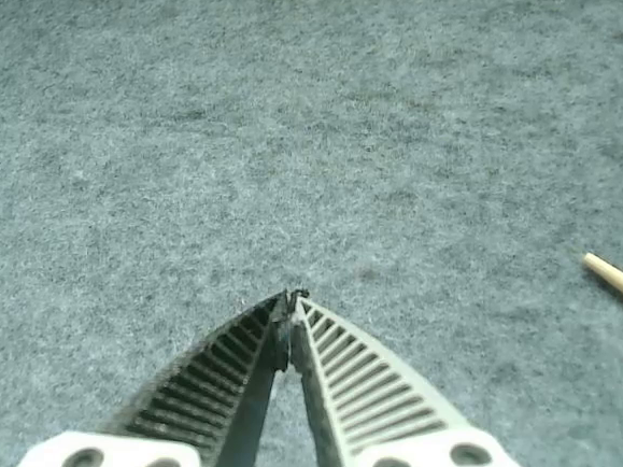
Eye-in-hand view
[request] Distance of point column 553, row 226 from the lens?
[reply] 165 millimeters
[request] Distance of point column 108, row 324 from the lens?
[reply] 182 millimeters
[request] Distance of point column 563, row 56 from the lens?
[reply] 189 millimeters
